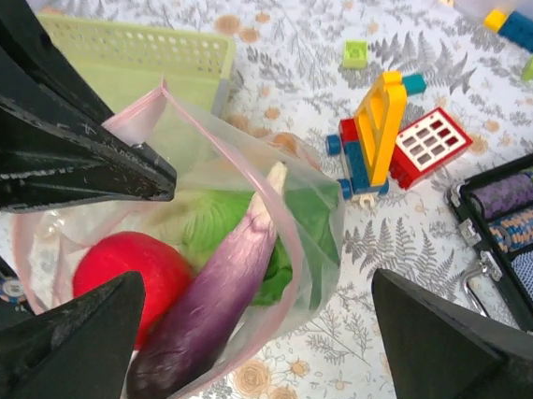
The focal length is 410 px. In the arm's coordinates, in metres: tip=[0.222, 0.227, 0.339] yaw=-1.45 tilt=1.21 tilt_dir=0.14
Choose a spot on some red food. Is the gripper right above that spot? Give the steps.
Red food: at (130, 251)
Spot straight below the gripper: (277, 340)
Gap right in the picture ≈ -0.072 m
Gap up in the picture ≈ 0.029 m
Picture right, in the arm's axes = (cos(yaw), sin(yaw)) = (cos(-1.45), sin(-1.45)) = (0.121, -0.993)
Picture up, in the arm's axes = (-sin(yaw), cos(yaw)) = (0.993, 0.121)
Move = gap right * picture right + gap up * picture up = -0.072 * (0.121, -0.993) + 0.029 * (0.993, 0.121) = (0.020, 0.075) m
Target = tip + move = (0.222, 0.227) + (0.020, 0.075) = (0.242, 0.302) m
Length of the move = sqrt(0.020^2 + 0.075^2) = 0.078 m
Lined up (within 0.02 m)? 0.078 >= 0.02, so no
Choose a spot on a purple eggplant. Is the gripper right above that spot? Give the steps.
Purple eggplant: at (180, 354)
Spot straight below the gripper: (277, 340)
Gap right in the picture ≈ -0.040 m
Gap up in the picture ≈ -0.024 m
Picture right, in the arm's axes = (cos(yaw), sin(yaw)) = (cos(-1.45), sin(-1.45)) = (0.121, -0.993)
Picture up, in the arm's axes = (-sin(yaw), cos(yaw)) = (0.993, 0.121)
Move = gap right * picture right + gap up * picture up = -0.040 * (0.121, -0.993) + (-0.024) * (0.993, 0.121) = (-0.029, 0.037) m
Target = tip + move = (0.222, 0.227) + (-0.029, 0.037) = (0.193, 0.264) m
Length of the move = sqrt((-0.029)^2 + 0.037^2) = 0.047 m
Lined up (within 0.02 m)? 0.047 >= 0.02, so no
